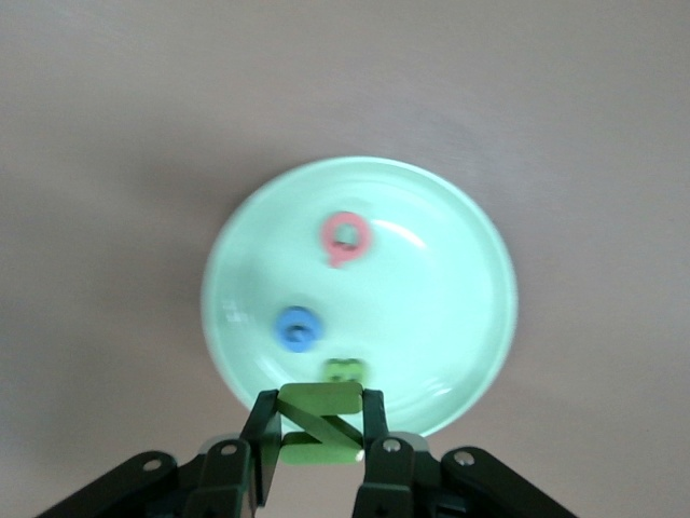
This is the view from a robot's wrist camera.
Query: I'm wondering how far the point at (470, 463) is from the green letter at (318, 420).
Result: 0.056 m
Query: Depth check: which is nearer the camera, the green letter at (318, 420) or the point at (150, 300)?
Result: the green letter at (318, 420)
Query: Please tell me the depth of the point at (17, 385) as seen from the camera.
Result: 0.302 m
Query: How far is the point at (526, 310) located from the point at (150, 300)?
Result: 0.261 m
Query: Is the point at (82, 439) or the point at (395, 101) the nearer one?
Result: the point at (395, 101)
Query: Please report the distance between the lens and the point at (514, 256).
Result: 0.281 m
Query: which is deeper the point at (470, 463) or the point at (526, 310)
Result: the point at (526, 310)
